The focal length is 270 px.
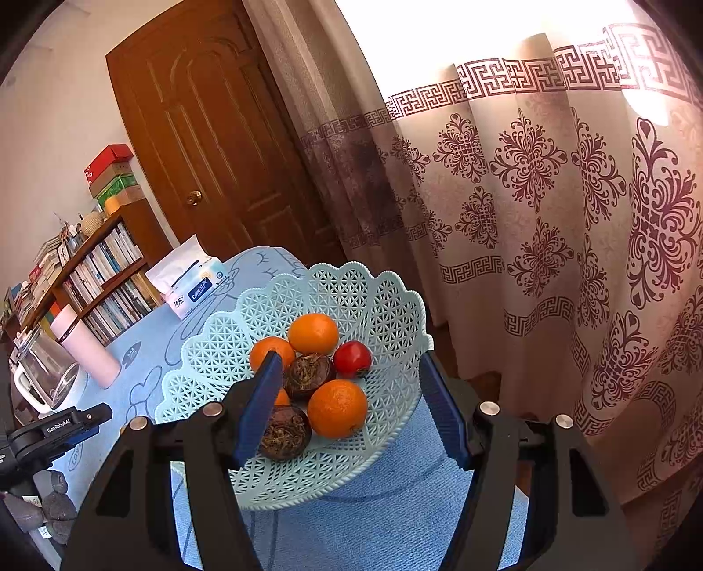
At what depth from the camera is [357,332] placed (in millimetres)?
230

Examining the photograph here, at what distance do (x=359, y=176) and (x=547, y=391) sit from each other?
2.673 feet

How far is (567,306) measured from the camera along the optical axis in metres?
0.38

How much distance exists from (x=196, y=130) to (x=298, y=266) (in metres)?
1.10

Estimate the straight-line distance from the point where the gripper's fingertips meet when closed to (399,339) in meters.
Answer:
0.07

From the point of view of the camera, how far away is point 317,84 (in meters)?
0.65

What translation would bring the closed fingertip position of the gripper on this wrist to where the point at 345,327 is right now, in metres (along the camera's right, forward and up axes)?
(-0.004, 0.112, 0.000)

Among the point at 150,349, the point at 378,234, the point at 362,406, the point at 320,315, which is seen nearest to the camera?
the point at 362,406

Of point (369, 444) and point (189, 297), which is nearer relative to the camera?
point (369, 444)

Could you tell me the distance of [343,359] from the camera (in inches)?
7.61

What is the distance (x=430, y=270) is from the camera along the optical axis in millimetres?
921

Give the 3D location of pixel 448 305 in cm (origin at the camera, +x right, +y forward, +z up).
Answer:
(26.4, 68.2, -4.7)

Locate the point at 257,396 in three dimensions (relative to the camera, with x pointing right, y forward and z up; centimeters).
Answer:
(-3.2, 8.6, -3.8)

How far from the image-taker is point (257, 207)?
1213mm

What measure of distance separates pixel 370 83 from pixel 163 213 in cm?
113.1

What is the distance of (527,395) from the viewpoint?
0.51 metres

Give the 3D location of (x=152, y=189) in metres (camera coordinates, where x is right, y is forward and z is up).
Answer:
(-0.985, 1.026, 0.495)

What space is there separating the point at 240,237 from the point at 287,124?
60.2 cm

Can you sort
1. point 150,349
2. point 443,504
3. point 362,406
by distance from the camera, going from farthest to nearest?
point 150,349
point 362,406
point 443,504

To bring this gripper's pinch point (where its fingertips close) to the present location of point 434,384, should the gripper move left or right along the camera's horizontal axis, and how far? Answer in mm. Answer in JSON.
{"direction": "right", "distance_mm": 31}

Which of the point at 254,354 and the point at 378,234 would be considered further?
the point at 378,234

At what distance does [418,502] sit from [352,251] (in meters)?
0.95

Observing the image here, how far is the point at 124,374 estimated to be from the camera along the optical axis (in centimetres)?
32.7

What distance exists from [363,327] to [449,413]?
0.500 feet

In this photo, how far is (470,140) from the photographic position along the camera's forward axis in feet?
1.43

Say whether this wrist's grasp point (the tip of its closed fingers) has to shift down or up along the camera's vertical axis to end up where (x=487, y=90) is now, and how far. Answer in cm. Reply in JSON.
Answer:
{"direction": "up", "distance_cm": 27.2}

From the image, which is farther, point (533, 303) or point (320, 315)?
point (533, 303)
